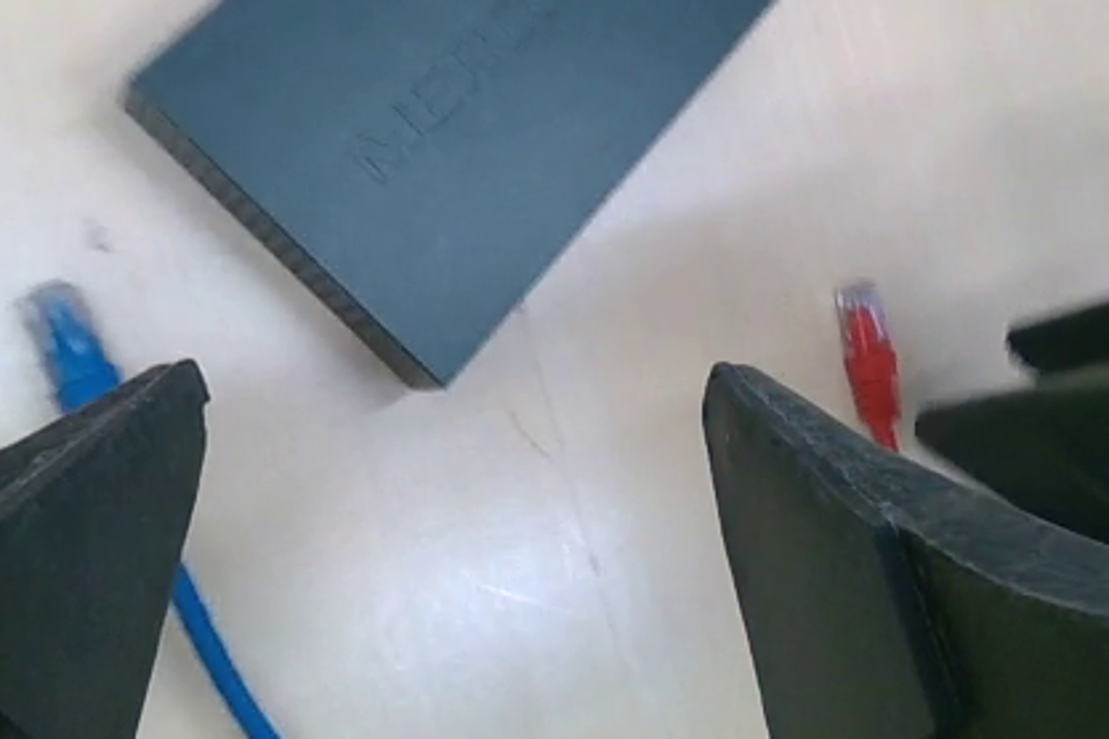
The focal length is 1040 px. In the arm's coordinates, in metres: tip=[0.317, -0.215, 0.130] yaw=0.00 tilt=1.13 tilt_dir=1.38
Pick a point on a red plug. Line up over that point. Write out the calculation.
Red plug: pixel (868, 349)
Where the gripper would land: (295, 428)
Gap right in the image: about 0.175 m
Gap up in the image: about 0.026 m
Image right, in the arm's axes = (cos(yaw), sin(yaw)) = (cos(0.00), sin(0.00)) = (1.000, 0.000)
Image up, in the arm's axes = (-sin(yaw), cos(yaw)) = (0.000, 1.000)
Move = gap right * image right + gap up * image up = 0.175 * (1.000, 0.000) + 0.026 * (0.000, 1.000) = (0.175, 0.026) m
Target = tip + move = (0.317, -0.215) + (0.175, 0.026) = (0.492, -0.189) m
Distance to move = sqrt(0.175^2 + 0.026^2) = 0.177 m
Already lined up (within 0.02 m)? 0.177 >= 0.02, so no
